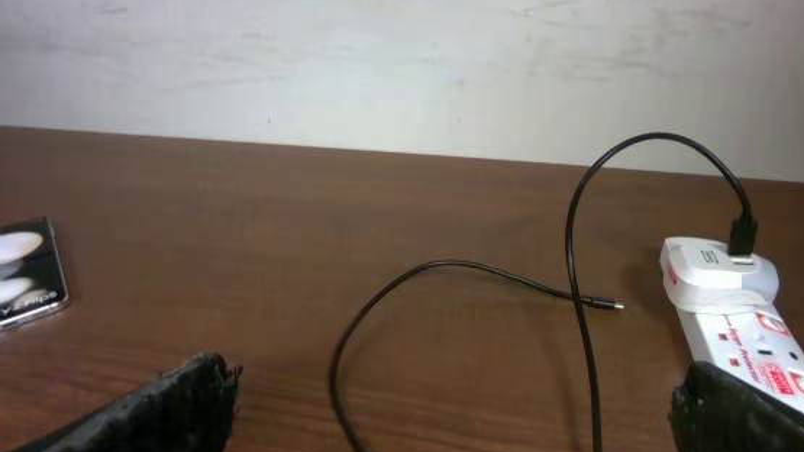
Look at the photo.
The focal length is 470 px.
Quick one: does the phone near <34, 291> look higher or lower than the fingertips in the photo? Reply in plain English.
In the photo, the phone near <34, 291> appears higher than the fingertips.

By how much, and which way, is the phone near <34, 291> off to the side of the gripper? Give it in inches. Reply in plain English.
Lining my fingers up with the phone near <34, 291> takes a sideways move of 13.3 in to the left.

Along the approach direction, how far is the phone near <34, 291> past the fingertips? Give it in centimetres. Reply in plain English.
For the fingertips to be even with the phone near <34, 291>, the arm must advance 23.3 cm.

